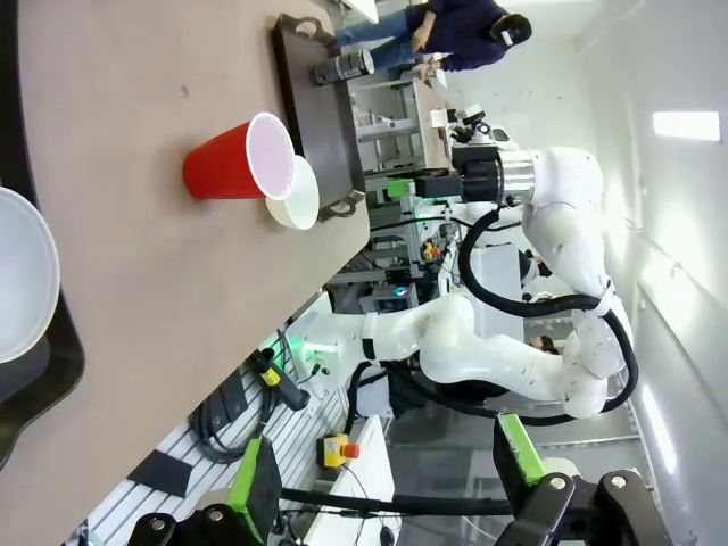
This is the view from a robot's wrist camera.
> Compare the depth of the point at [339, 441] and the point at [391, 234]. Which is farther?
the point at [391, 234]
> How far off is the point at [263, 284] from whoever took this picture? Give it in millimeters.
583mm
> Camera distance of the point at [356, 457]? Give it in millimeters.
1003mm
